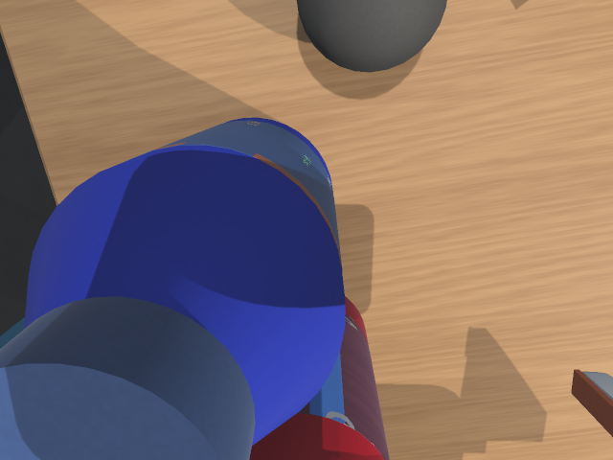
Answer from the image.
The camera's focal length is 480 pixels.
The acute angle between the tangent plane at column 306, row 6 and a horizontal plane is 62°.
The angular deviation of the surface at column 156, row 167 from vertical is 28°.
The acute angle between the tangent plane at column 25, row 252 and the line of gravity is 0°.
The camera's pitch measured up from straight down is 17°.
